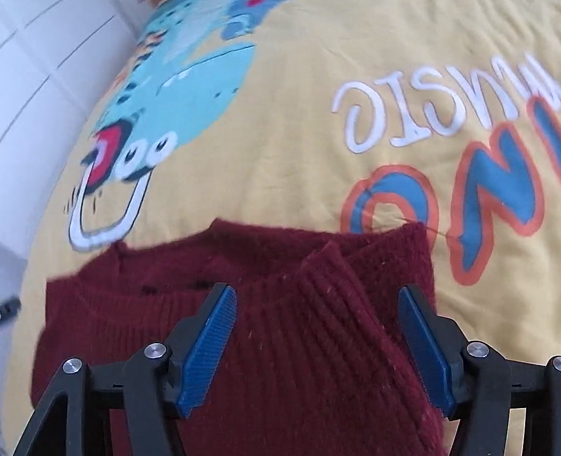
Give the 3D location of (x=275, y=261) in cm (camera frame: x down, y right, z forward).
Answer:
(2.6, -0.4, 24.6)

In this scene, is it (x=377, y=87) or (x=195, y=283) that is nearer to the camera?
(x=195, y=283)

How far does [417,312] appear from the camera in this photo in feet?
0.297

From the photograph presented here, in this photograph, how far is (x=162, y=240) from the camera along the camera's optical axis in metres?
0.336

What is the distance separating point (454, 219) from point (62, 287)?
0.478 meters

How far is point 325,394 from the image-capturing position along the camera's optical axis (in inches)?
6.45

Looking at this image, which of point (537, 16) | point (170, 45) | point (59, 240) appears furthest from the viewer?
point (170, 45)

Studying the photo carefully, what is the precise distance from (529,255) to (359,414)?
6.22 inches

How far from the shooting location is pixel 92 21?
114.7cm

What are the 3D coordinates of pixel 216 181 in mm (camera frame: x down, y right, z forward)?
(-52, -74, 345)

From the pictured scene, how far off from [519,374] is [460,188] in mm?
190

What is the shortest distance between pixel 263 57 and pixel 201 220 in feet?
1.065

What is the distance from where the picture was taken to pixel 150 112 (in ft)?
1.851

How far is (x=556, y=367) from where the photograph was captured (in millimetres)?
52

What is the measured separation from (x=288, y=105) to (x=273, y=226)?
0.183m

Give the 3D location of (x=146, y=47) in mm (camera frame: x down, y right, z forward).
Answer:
(-638, -511, 910)

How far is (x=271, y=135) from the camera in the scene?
34.6 cm

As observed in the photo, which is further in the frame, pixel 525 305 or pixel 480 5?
pixel 480 5

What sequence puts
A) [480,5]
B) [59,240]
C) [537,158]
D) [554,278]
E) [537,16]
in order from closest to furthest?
[554,278] → [537,158] → [537,16] → [480,5] → [59,240]

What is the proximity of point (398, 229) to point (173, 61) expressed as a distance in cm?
75.8

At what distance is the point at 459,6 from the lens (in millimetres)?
348

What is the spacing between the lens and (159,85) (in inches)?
25.10
